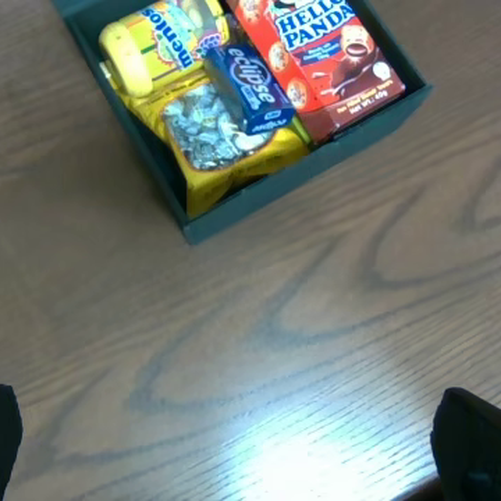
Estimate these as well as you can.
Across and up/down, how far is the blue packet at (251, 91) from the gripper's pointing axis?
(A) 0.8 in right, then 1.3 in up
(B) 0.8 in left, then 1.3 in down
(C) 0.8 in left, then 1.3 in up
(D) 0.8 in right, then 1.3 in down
A
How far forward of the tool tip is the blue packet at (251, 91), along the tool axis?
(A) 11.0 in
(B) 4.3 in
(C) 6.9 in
A
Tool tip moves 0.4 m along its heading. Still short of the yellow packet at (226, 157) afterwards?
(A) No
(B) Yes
A
